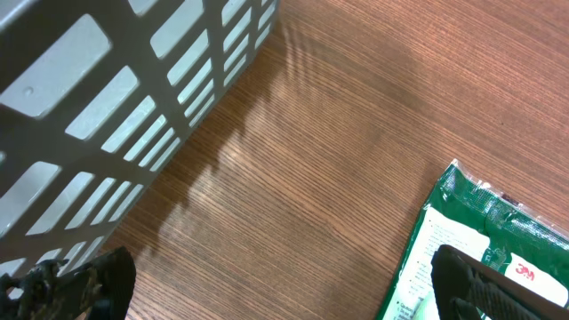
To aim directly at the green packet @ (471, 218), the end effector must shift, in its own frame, down.
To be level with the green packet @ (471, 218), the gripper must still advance 4.6 inches.
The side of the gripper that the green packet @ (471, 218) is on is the right.
